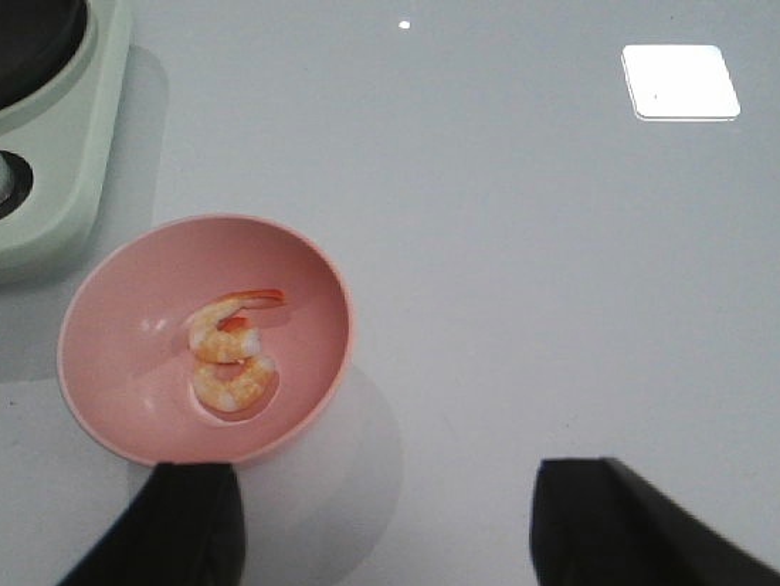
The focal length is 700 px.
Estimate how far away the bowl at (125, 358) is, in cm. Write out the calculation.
Physical size ≈ 13.2 cm
Edge pixels: (58, 343), (351, 334)
Size in the image = √((351 − 58)² + (343 − 334)²) = 293 px
Distance = focal length × physical size ÷ size in the image = 700 × 13.2 ÷ 293 = 31.5 cm
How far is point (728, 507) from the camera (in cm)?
33.9
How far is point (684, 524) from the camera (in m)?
0.10
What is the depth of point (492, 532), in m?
0.33
